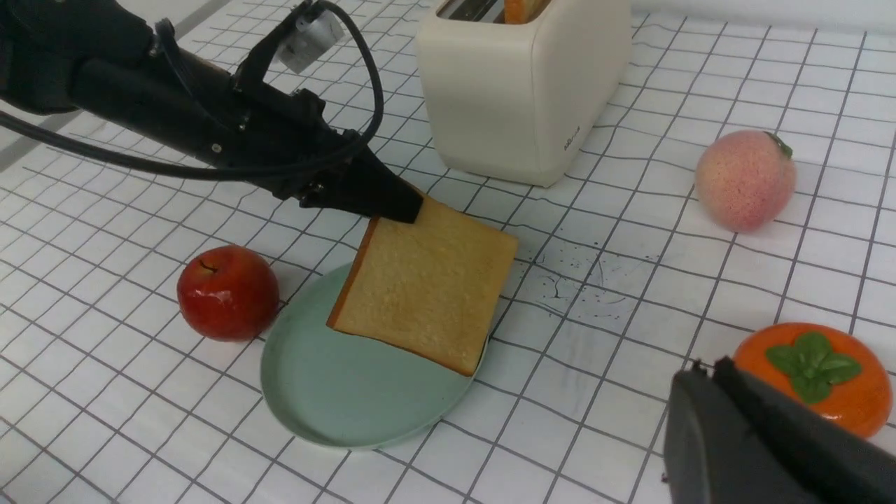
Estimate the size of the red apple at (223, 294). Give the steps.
True span ≈ 8.0 cm
Endpoints: (178, 302), (277, 286)
Span in pixels = √((277 − 178)² + (302 − 286)²) = 100 px
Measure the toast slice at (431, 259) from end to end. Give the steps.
True span ≈ 11.0 cm
Endpoints: (401, 348), (450, 207)
Span in pixels = √((450 − 401)² + (348 − 207)²) = 149 px
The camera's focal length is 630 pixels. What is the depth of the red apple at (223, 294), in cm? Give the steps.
Depth = focal length × true span / span in pixels = 630 × 8.0 / 100 = 50.4 cm
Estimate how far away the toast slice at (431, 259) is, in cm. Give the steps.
Depth = focal length × true span / span in pixels = 630 × 11.0 / 149 = 46.5 cm
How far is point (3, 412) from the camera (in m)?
0.561
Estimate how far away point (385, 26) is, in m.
0.924
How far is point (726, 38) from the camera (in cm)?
72.5
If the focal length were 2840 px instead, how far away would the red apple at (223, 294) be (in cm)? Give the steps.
Depth = focal length × true span / span in pixels = 2840 × 8.0 / 100 = 227.2 cm
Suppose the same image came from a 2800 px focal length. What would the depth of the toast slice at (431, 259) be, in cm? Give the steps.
Depth = focal length × true span / span in pixels = 2800 × 11.0 / 149 = 206.7 cm
